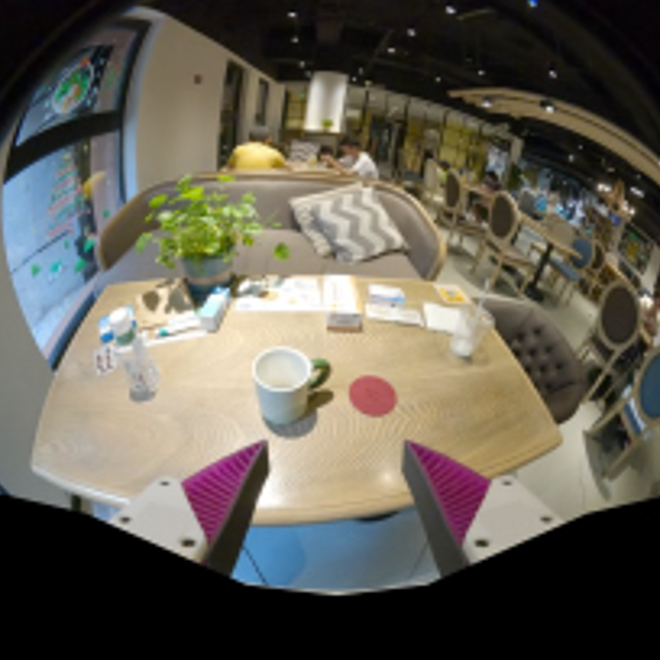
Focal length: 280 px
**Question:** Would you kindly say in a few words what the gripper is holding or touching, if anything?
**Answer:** Nothing at all

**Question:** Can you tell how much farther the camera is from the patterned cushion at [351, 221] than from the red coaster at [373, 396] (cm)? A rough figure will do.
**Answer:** 84 cm

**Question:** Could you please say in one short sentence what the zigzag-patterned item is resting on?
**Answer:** The zigzag-patterned cushion is on the grey sofa.

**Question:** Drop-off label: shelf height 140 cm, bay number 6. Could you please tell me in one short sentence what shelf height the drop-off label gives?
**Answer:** The label gives a shelf height of 140 cm.

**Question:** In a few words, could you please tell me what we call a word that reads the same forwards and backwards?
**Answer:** A palindrome

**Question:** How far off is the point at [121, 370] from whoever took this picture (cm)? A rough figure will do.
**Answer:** 46 cm

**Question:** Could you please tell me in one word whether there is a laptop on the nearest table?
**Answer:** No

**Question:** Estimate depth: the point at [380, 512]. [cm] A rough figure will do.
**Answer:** 34 cm

